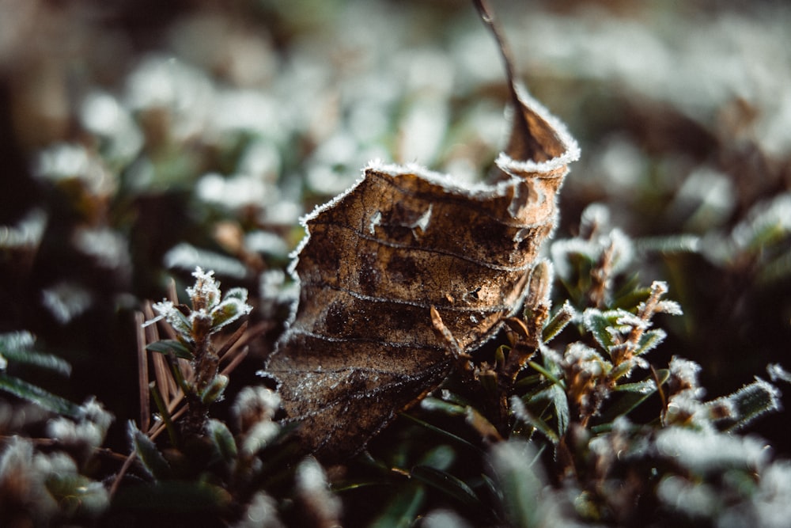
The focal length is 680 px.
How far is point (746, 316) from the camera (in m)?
0.12
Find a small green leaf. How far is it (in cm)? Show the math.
Position in the image: (442, 432)
Opposite edges: (400, 413), (482, 451)
Span in pixels = √((482 - 400)² + (451 - 413)²) = 90 px
Real span ≈ 1.2 cm
Depth = focal length · real span / span in pixels = 680 · 1.2 / 90 = 9.1 cm
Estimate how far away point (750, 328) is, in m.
0.12
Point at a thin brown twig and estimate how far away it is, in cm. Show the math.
Position in the image: (142, 370)
Opposite edges: (139, 312), (145, 429)
Span in pixels = √((145 - 139)² + (429 - 312)²) = 117 px
Real span ≈ 1.7 cm
Depth = focal length · real span / span in pixels = 680 · 1.7 / 117 = 9.9 cm
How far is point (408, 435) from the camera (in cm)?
9.2
